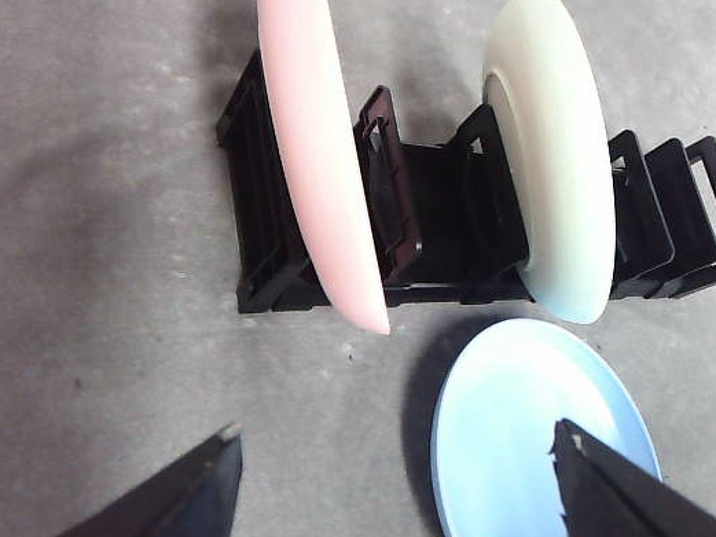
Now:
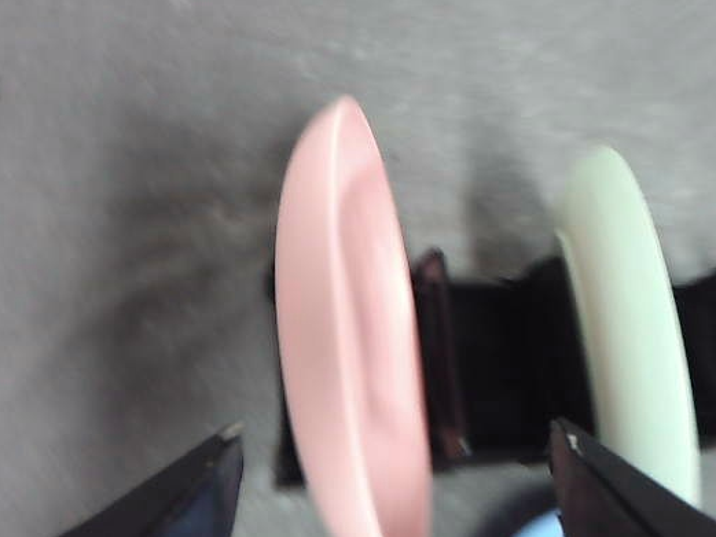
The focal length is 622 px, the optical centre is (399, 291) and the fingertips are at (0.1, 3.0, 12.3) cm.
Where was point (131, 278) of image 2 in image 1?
[86, 119]
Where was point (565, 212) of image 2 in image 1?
[500, 47]
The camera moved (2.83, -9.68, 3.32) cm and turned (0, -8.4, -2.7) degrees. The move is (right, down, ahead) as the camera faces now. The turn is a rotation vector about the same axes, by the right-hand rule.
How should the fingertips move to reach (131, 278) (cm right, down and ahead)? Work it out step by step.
Match in image 1: (86, 119)
Lens distortion: small
Corrected for the turn = (86, 119) rotated by (0, 8.4, 2.7) degrees = (201, 117)
Shift in y = 117 - 278 = -161 px
Pixels from centre = 117 - 291 = -174 px
Depth = (focal length · move down - pixels from centre · move ahead) / shift = (622 · (-9.68) - (-174) · 3.32) / (-161) = (-6020.96 - (-577.68)) / (-161) = -5443.28 / (-161) = 33.8 cm
Right of the camera = (x - centre x) · depth / focal length = (131 - 399) · 33.8 / 622 = -14.6 cm
Down from the camera = (y - centre y) · depth / focal length = (278 - 291) · 33.8 / 622 = -0.7 cm
Offset = (right, down, depth) - fingertips = (-14.6, -0.7, 33.8) - (0.1, 3.0, 12.3) = (-14.7, -3.7, 21.5) cm
Between the fingers? no
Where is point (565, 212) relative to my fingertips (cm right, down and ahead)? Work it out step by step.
Match in image 1: (500, 47)
Lens distortion: small
Corrected for the turn = (500, 47) rotated by (0, 8.4, 2.7) degrees = (609, 45)
Shift in y = 45 - 212 = -167 px
Pixels from centre = 45 - 291 = -246 px
Depth = (focal length · move down - pixels from centre · move ahead) / shift = (622 · (-9.68) - (-246) · 3.32) / (-167) = (-6020.96 - (-816.72)) / (-167) = -5204.24 / (-167) = 31.2 cm
Right of the camera = (x - centre x) · depth / focal length = (565 - 399) · 31.2 / 622 = 8.3 cm
Down from the camera = (y - centre y) · depth / focal length = (212 - 291) · 31.2 / 622 = -4.0 cm
Offset = (right, down, depth) - fingertips = (8.3, -4.0, 31.2) - (0.1, 3.0, 12.3) = (8.2, -7.0, 18.9) cm
Between the fingers? no
